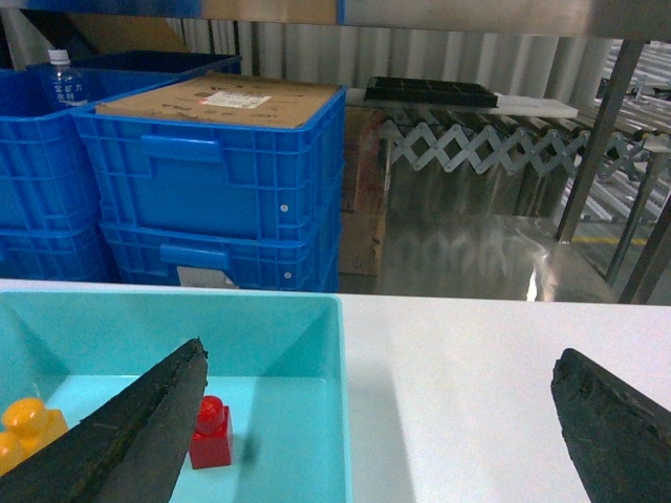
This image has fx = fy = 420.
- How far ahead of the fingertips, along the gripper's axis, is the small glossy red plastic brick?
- about 13.6 centimetres
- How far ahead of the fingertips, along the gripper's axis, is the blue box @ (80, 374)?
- about 22.9 centimetres
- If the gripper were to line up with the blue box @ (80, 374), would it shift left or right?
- left
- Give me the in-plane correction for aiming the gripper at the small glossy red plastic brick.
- 11.3 centimetres left / 22.6 centimetres down
